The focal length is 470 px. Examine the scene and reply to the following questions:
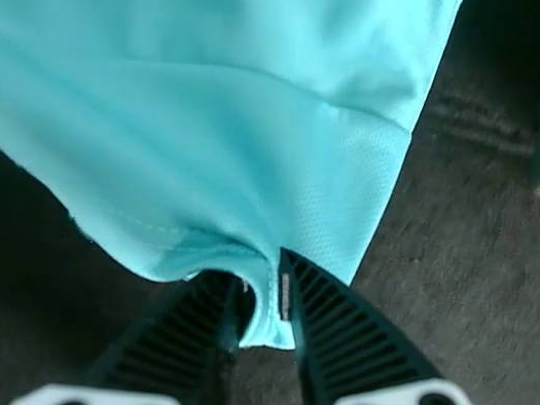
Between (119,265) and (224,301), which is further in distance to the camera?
(119,265)

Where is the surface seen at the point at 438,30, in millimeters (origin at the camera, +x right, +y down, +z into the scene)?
(58, -60, 159)

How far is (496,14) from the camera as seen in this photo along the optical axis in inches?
6.83

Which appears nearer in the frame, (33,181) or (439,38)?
(439,38)

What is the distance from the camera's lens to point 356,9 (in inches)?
6.05

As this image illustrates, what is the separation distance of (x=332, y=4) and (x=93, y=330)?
0.19m

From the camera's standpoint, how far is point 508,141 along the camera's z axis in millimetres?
193

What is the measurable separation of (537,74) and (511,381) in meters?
0.16

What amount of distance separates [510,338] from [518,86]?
0.410 feet

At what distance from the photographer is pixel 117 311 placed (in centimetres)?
23.7

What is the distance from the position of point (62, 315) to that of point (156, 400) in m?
0.18

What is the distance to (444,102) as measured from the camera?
7.40 inches

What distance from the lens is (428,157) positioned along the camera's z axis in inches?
7.78

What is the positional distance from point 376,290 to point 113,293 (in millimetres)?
128

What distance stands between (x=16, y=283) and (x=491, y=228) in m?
0.23

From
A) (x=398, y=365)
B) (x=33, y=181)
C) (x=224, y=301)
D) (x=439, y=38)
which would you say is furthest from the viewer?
(x=33, y=181)

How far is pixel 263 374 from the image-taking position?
24.8 centimetres

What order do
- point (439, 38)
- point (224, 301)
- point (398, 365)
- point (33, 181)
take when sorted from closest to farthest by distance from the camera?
point (398, 365)
point (224, 301)
point (439, 38)
point (33, 181)

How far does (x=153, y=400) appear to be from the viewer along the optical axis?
0.255 feet

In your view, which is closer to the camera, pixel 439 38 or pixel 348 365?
pixel 348 365

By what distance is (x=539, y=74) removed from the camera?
18.2 cm

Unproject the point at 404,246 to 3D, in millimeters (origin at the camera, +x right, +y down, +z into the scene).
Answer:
(62, 20, 215)

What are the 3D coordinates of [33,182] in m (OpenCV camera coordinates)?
(-0.105, -0.009, 0.211)
